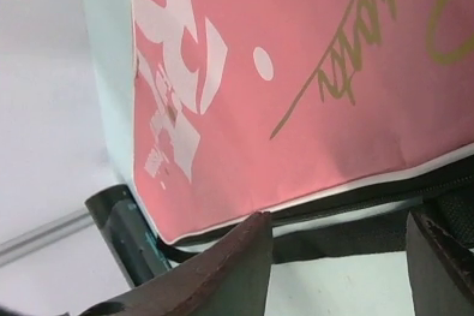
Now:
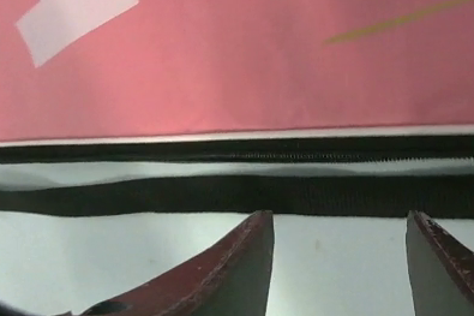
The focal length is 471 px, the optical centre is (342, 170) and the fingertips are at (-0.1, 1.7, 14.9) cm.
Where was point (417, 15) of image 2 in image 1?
[294, 105]
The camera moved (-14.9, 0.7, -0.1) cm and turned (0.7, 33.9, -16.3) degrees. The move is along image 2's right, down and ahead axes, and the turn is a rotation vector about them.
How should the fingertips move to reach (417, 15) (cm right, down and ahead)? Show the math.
Match in image 1: (294, 105)
Lens distortion: small
Corrected for the turn = (294, 105) rotated by (-0.7, -33.9, 16.3) degrees = (-15, 33)
Shift in x = -15 − 417 = -432 px
Pixels from centre = -15 − 342 = -357 px
Depth = (focal length × move right − pixels from centre × move ahead) ÷ shift = (471 × (-14.9) − (-357) × (-0.1)) ÷ (-432) = (-7017.9 − 35.7) ÷ (-432) = -7053.6 ÷ (-432) = 16.3 cm
Right of the camera = (x − centre x) × depth ÷ focal length = (417 − 342) × 16.3 ÷ 471 = 2.6 cm
Down from the camera = (y − centre y) × depth ÷ focal length = (15 − 170) × 16.3 ÷ 471 = -5.4 cm
Offset = (right, down, depth) − fingertips = (2.6, -5.4, 16.3) − (-0.1, 1.7, 14.9) = (2.7, -7.1, 1.4) cm
Is that point where the fingertips would close? no
